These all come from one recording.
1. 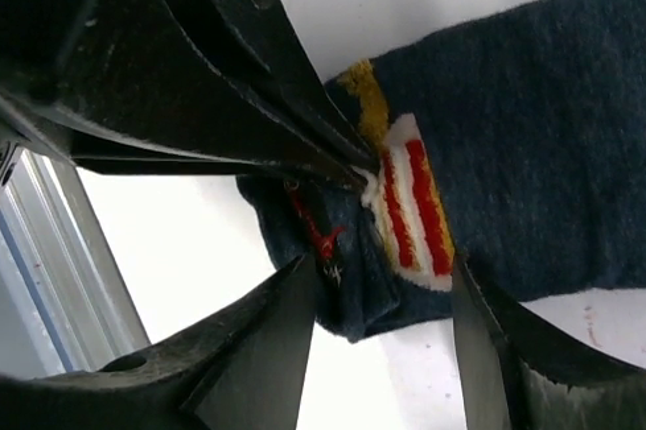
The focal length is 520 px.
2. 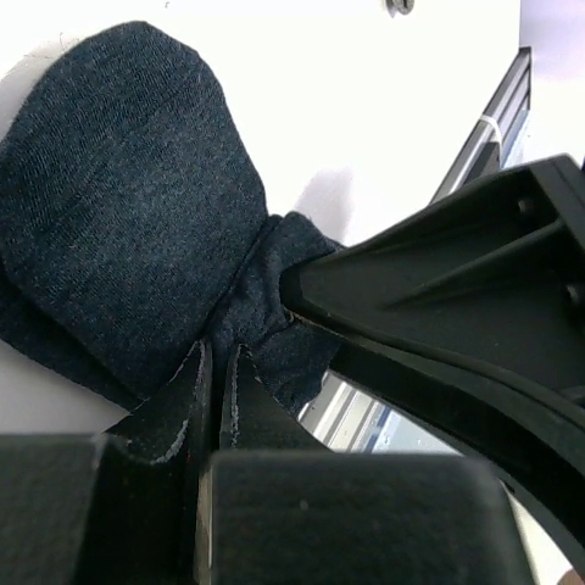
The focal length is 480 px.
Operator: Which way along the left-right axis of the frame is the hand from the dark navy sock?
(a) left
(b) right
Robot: (b) right
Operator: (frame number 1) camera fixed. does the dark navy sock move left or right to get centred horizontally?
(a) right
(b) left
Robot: (b) left
